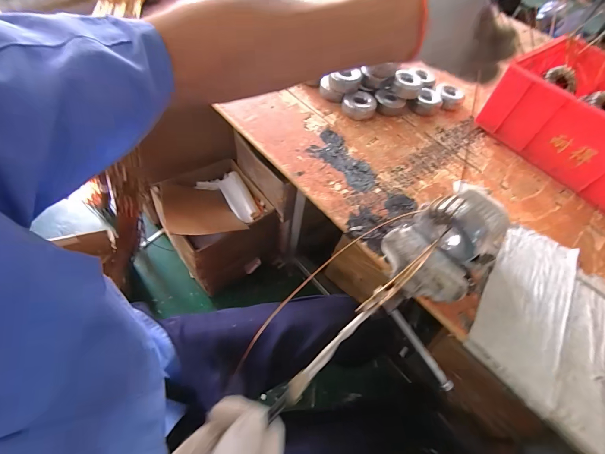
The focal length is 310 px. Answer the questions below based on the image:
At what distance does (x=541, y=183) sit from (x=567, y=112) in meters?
0.139

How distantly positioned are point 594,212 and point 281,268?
98.9 centimetres

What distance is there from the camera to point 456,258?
35.8 centimetres

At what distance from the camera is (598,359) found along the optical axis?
0.439m

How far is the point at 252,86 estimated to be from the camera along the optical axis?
0.305 m

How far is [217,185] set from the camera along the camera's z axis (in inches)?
46.20

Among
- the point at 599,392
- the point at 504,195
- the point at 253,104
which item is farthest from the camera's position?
the point at 253,104

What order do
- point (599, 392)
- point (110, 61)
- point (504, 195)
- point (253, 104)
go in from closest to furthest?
point (110, 61), point (599, 392), point (504, 195), point (253, 104)

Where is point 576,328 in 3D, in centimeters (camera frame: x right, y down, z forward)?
(40.8, 15.0, 46.3)

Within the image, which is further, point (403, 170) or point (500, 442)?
point (500, 442)

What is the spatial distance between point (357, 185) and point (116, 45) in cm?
43.2

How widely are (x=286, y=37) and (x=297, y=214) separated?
0.754 m

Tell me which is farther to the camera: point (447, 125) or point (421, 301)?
point (447, 125)

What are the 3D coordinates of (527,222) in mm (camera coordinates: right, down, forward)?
(418, -8, 577)

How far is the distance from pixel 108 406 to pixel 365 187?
0.486 metres

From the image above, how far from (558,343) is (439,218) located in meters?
0.292

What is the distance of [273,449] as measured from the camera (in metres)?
0.233

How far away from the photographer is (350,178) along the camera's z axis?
598 millimetres

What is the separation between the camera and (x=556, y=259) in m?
0.532

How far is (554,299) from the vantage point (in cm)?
48.7

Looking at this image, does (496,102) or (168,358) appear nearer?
(168,358)

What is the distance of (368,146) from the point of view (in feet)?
2.133

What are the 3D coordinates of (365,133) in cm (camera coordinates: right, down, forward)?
(13.6, -20.3, 67.5)
